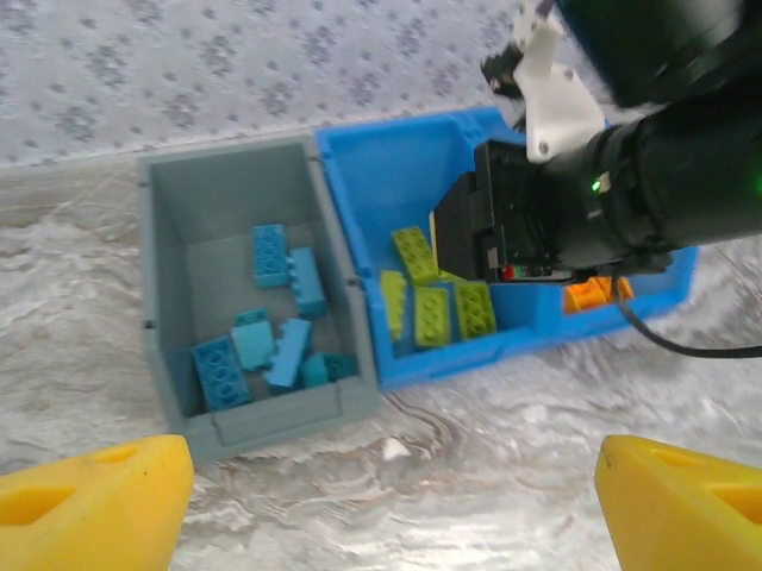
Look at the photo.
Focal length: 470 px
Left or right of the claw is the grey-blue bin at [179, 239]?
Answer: left
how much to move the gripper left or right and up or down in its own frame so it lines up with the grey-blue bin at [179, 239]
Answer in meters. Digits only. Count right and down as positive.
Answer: [-0.209, 0.084]
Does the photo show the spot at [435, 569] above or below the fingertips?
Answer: below
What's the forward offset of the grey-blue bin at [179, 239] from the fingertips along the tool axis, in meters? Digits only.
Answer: 0.360
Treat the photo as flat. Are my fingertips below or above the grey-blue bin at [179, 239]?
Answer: below
